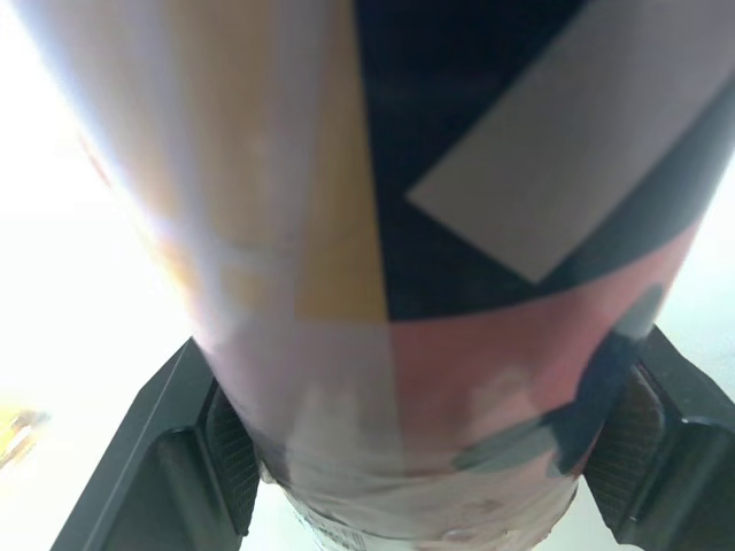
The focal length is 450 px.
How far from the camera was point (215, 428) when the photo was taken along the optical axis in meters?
0.061

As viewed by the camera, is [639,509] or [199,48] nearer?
[199,48]

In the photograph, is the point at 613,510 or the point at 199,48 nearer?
the point at 199,48

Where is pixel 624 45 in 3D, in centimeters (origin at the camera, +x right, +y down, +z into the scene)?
(2.0, -1.8, 3.5)

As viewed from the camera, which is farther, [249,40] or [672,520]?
[672,520]

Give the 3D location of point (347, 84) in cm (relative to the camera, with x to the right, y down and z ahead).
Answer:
(-0.2, -1.5, 3.5)

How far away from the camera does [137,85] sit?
0.128ft

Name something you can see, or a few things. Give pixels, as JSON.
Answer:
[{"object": "tube", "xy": [436, 230]}]

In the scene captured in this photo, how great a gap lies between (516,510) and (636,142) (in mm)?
52

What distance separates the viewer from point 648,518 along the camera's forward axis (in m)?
0.062

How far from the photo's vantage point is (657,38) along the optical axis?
35 millimetres

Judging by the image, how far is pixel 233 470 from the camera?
0.215 ft

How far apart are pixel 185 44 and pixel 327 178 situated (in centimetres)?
1.5

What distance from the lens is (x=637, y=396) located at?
0.061 m

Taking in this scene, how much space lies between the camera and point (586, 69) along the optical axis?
0.115 feet

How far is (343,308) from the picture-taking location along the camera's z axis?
48 mm

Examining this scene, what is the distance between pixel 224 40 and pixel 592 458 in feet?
0.242
